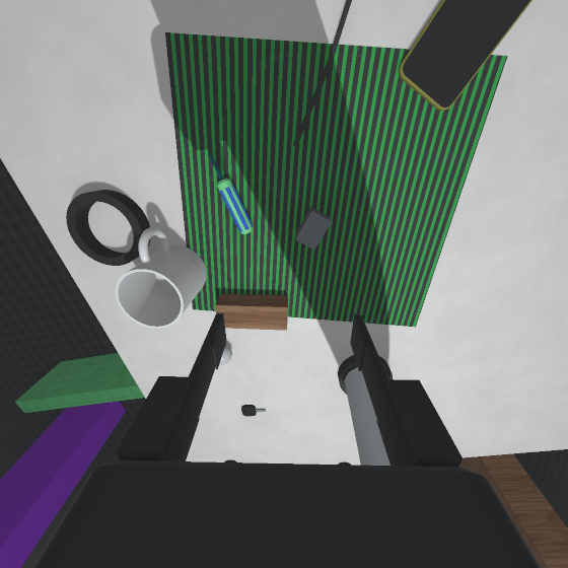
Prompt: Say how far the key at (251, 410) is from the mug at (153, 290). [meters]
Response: 0.300m

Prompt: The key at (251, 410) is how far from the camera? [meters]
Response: 0.518m

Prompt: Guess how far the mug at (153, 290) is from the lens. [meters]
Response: 0.383m

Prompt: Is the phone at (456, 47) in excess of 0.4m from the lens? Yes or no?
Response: No

